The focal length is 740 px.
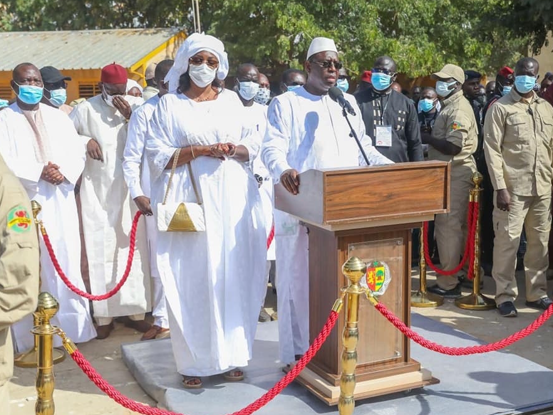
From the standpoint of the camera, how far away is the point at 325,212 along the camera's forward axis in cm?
418

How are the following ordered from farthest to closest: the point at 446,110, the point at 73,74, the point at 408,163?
the point at 73,74, the point at 446,110, the point at 408,163

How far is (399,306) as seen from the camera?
4.70 m

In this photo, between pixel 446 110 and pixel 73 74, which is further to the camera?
pixel 73 74

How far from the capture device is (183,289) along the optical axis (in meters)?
5.03

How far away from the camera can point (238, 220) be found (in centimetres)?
505

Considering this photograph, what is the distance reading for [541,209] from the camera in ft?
23.0

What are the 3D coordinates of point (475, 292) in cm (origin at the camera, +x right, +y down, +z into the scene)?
(201, 86, 739)

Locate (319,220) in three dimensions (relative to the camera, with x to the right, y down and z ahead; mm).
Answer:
(246, 78, 4240)

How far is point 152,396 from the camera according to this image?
16.9ft

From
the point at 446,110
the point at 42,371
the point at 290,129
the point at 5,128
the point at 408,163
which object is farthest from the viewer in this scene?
the point at 446,110

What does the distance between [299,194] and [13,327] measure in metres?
3.03

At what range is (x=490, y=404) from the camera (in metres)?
4.65

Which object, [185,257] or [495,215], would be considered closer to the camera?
[185,257]

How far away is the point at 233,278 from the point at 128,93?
4.08 meters

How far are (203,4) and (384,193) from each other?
1806 cm

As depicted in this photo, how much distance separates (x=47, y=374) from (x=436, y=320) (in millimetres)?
4330

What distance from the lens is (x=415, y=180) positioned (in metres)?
4.38

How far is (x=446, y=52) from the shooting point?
2144cm

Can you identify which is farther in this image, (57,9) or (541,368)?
(57,9)

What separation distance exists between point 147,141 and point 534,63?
3.80m

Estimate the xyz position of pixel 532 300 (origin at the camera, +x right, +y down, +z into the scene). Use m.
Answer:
(2.55, 0.93, 7.30)

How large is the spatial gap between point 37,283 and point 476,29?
13.4 metres
